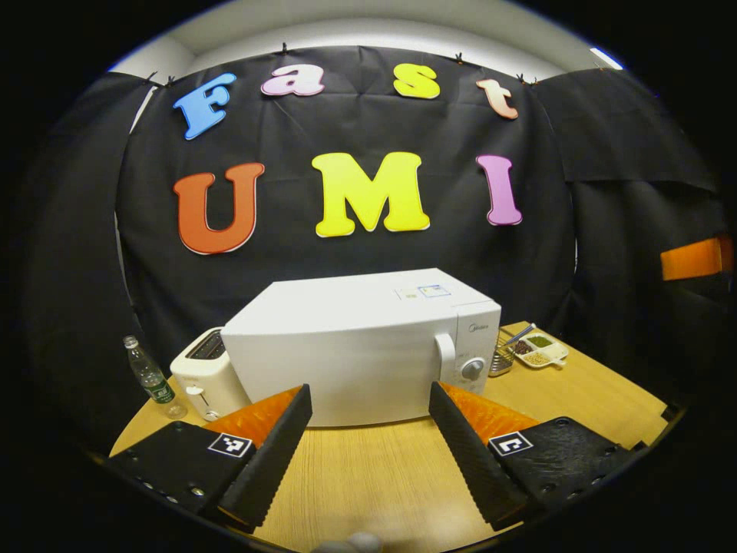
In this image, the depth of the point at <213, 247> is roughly 61 centimetres.
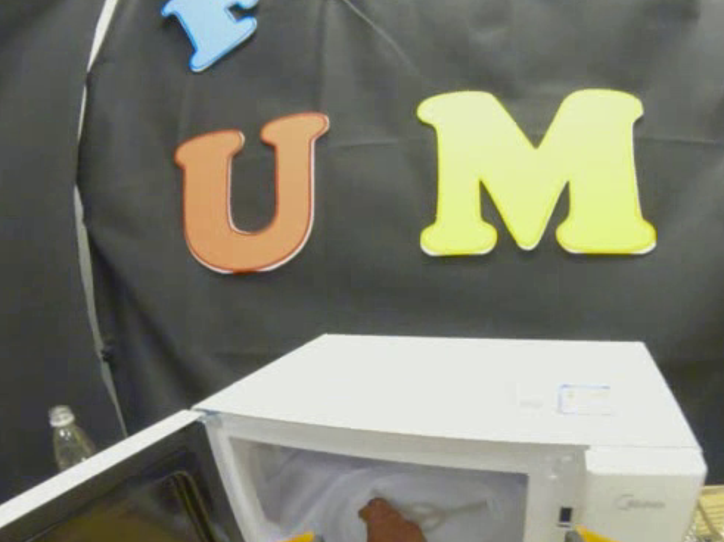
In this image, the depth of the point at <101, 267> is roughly 98 centimetres.
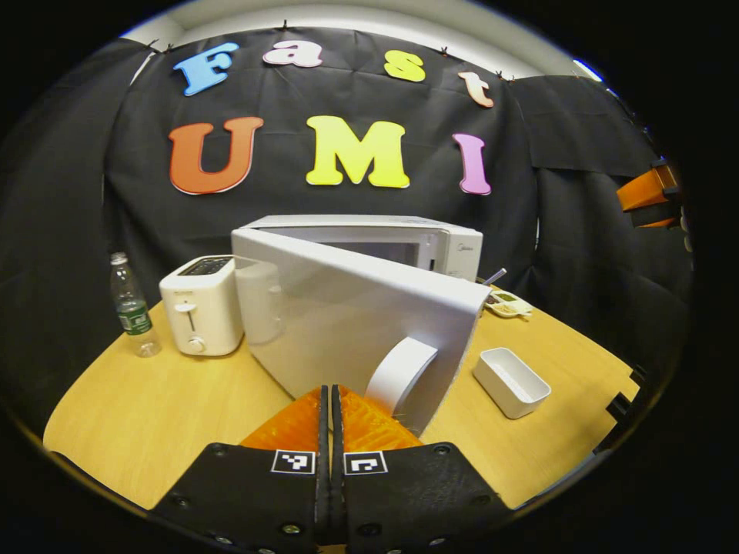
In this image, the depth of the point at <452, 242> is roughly 38 centimetres.
